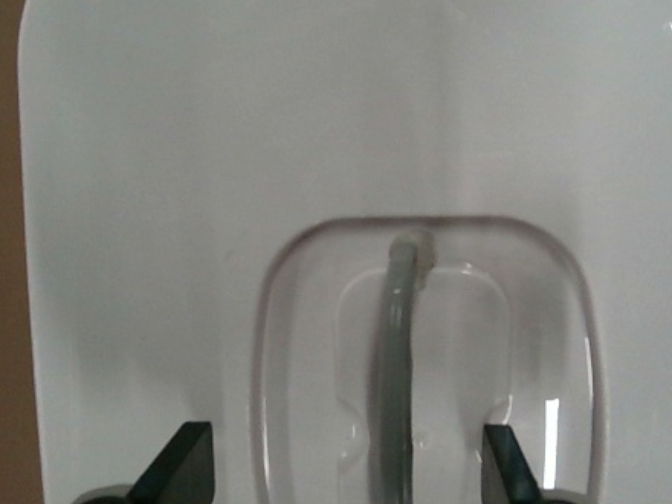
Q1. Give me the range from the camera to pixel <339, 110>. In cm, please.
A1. ~15.7 cm.

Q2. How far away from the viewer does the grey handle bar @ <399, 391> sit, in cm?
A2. ~16.4 cm.

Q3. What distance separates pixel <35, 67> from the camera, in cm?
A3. ~17.2 cm.

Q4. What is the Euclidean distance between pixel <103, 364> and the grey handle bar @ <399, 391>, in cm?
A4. ~8.7 cm.

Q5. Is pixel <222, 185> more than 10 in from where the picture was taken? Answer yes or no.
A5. No.

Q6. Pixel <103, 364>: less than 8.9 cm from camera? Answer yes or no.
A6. No.

